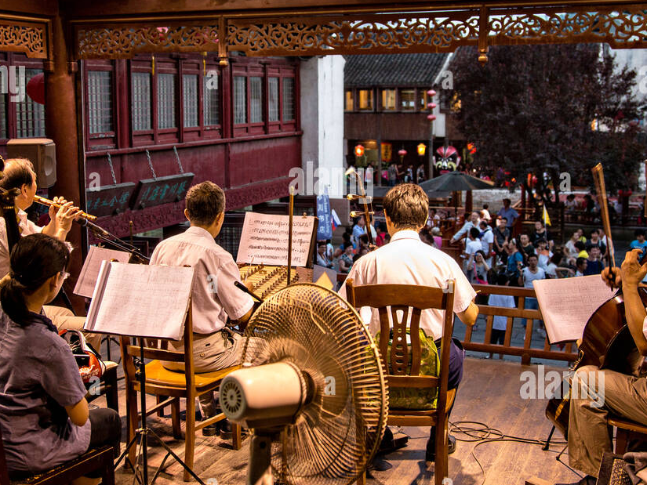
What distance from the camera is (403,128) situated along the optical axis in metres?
34.9

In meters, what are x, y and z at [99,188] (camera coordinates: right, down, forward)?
(-3.66, -0.89, 12.77)

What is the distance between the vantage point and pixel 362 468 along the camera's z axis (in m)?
2.34

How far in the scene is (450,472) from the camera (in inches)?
179

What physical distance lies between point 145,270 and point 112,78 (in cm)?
1071

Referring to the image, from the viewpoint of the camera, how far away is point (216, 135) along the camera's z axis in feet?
55.5

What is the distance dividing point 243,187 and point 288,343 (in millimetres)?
15597

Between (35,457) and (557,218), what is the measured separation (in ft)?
68.8

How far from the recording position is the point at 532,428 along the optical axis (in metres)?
5.19

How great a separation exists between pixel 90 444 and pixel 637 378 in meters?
2.59

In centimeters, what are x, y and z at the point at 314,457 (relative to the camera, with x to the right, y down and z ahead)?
(-3, 66, 241)

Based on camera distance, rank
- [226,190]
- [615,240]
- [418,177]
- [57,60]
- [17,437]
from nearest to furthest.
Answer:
[17,437], [57,60], [226,190], [615,240], [418,177]

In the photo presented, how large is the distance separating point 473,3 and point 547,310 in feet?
8.92

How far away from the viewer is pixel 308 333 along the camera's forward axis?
2.43 metres

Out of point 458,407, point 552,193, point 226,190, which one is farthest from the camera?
point 552,193

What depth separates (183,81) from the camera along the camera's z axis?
15665mm

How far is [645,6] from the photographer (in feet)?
18.4

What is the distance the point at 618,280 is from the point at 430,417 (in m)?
1.26

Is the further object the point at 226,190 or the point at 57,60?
the point at 226,190

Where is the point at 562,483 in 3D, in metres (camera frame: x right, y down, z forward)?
(1.30, 1.31, 4.28)

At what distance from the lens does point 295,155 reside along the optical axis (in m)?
20.4

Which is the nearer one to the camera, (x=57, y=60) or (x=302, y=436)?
(x=302, y=436)

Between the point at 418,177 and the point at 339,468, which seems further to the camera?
the point at 418,177
